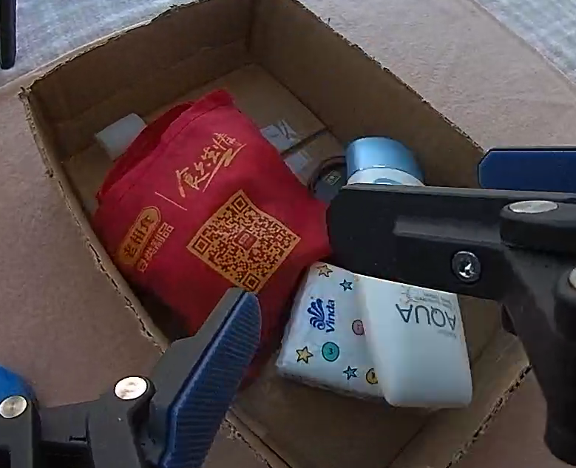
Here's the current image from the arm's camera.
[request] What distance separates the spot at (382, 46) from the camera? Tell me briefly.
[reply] The distance from the camera to the spot at (382, 46) is 13.4 in.
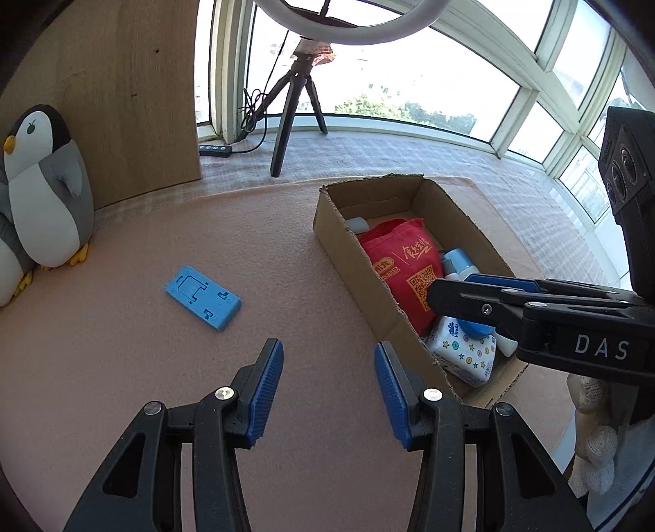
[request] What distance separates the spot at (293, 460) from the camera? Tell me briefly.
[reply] The distance from the camera to the spot at (293, 460) is 6.4 in.
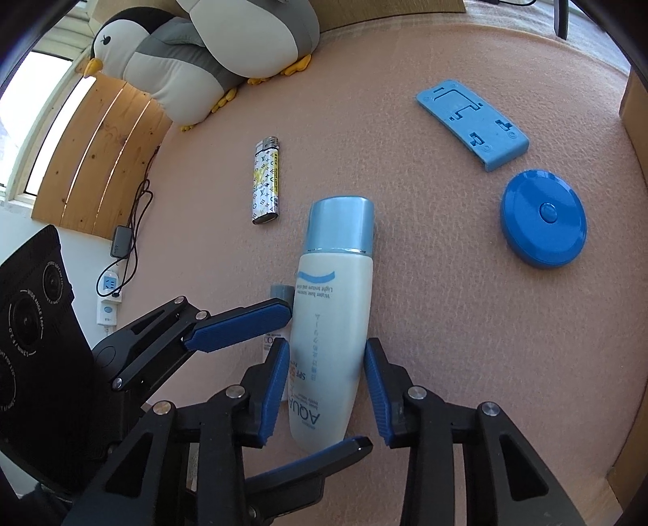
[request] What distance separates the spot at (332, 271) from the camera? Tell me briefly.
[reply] The distance from the camera to the spot at (332, 271) is 4.3 in.
